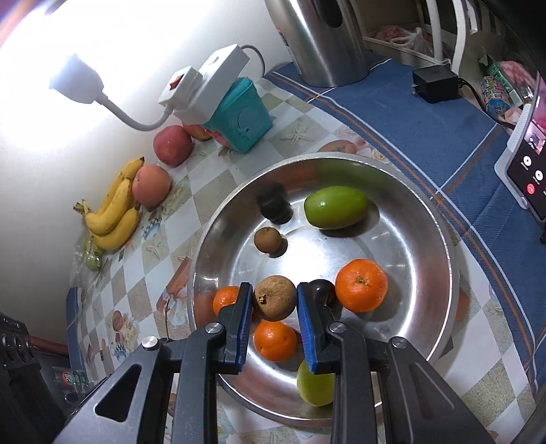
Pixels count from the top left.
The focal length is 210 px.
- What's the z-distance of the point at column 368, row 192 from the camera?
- about 170 mm
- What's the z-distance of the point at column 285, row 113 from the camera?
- about 270 mm
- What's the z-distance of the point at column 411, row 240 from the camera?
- about 143 mm
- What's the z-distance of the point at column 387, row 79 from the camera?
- about 218 mm
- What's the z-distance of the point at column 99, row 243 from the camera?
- about 334 mm
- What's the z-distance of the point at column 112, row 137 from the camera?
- about 306 mm
